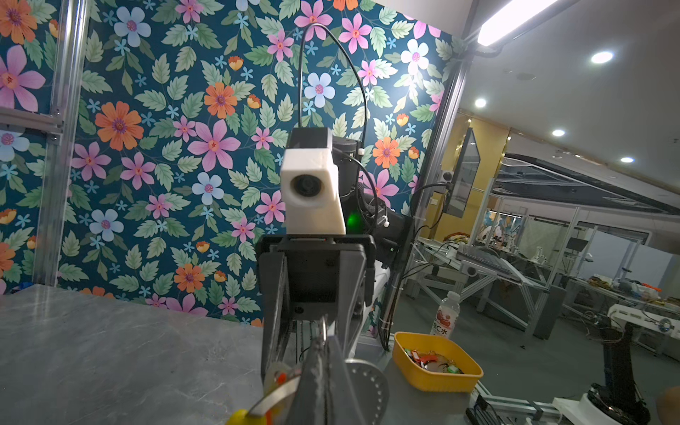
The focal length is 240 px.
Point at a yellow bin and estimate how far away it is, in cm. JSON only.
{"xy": [428, 381], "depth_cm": 62.7}
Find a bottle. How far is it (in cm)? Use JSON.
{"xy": [449, 307], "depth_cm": 85.4}
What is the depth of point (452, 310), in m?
0.848
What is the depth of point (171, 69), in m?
0.644
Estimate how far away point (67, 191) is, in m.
0.659
